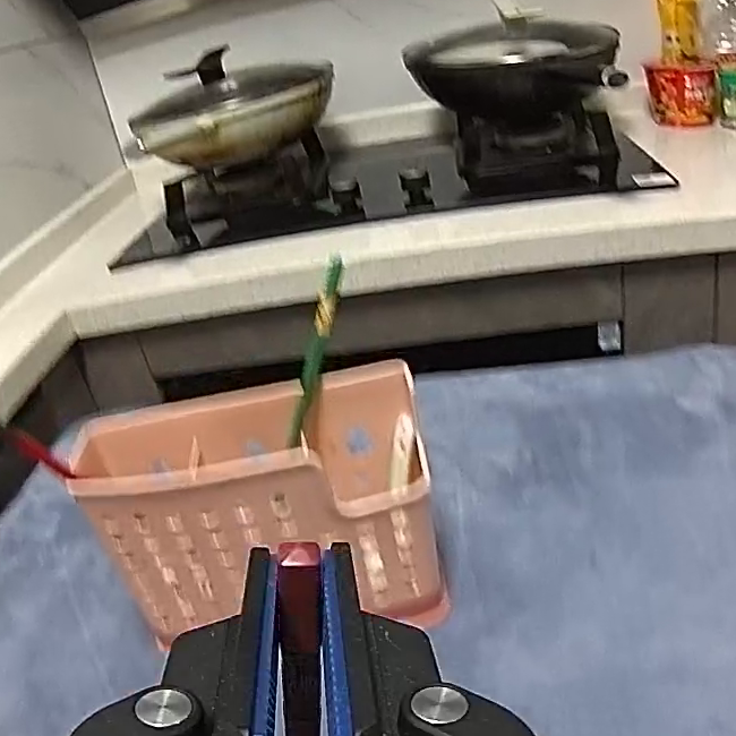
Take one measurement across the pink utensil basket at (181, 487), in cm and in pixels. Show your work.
Physical size ≈ 17.6 cm
Edge pixels: (107, 547), (429, 490)
Size in the image = √((429 − 107)² + (547 − 490)²) = 327 px
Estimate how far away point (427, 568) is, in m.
0.38
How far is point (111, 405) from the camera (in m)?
0.94
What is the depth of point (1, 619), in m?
0.48
